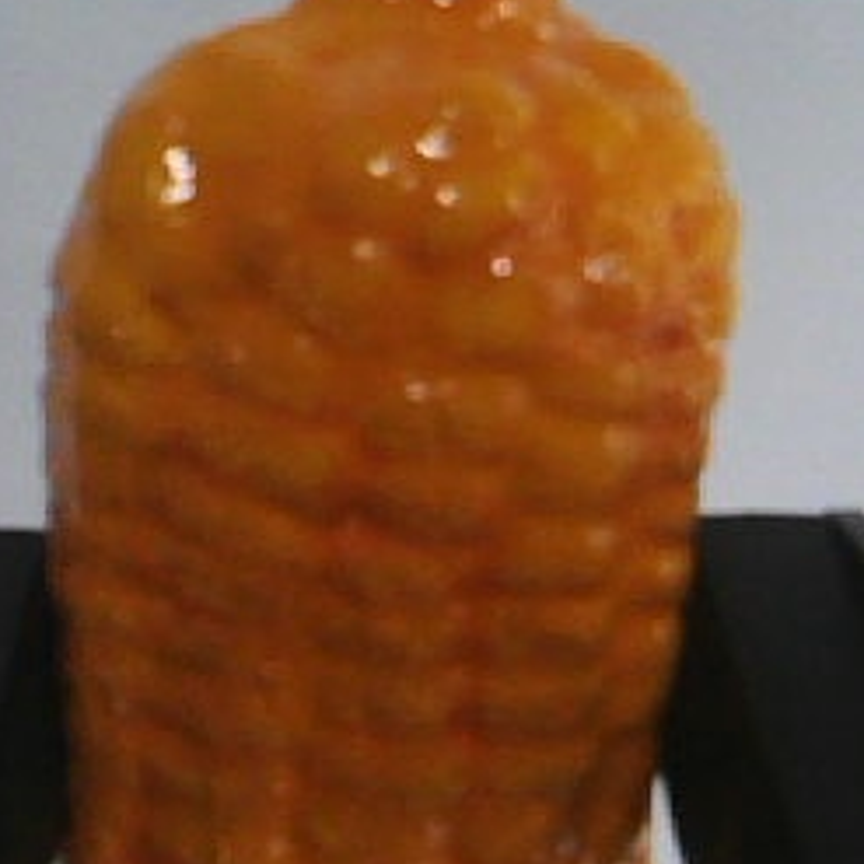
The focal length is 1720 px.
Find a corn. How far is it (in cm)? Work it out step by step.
Location: (393, 271)
Endpoints: (54, 493), (694, 493)
Size in pixels = 694 − 54 = 640 px
Real size ≈ 3.8 cm
Depth = focal length × real size / size in pixels = 1720 × 3.8 / 640 = 10.2 cm
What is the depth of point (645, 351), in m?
0.099
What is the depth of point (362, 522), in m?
0.096
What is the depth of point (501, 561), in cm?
9.7
